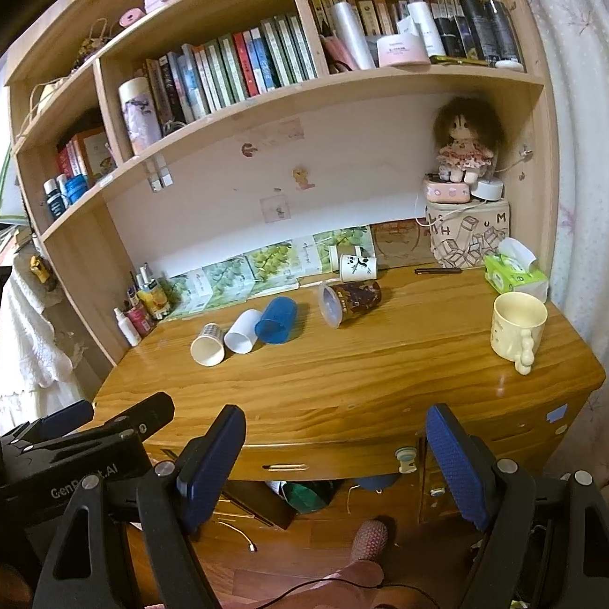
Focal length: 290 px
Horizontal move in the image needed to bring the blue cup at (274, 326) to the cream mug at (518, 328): right.
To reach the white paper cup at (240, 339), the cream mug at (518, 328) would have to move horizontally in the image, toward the left.
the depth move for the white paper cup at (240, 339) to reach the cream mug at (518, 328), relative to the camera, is closer
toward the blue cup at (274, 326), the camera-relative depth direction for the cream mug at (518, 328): farther
